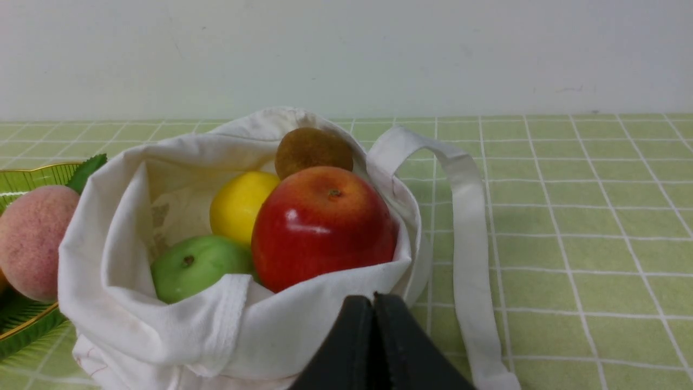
Looking at this photo, is the pink peach @ x=32, y=239 or the red apple @ x=323, y=225 farther from where the picture was taken?
=> The pink peach.
distance camera the open white cloth bag @ x=163, y=319
=> 0.203 meters.
Would you say the brown kiwi @ x=313, y=150 is behind the strap handle @ x=468, y=239, depth-wise, from the camera's view? Answer yes or no.
=> No.
What's the straight distance from the red apple @ x=323, y=225 over to the open white cloth bag @ x=163, y=319?
=> 0.082 meters.
Let me check the distance from the pink peach @ x=32, y=239 to the strap handle @ x=468, y=239.
=> 0.288 meters.
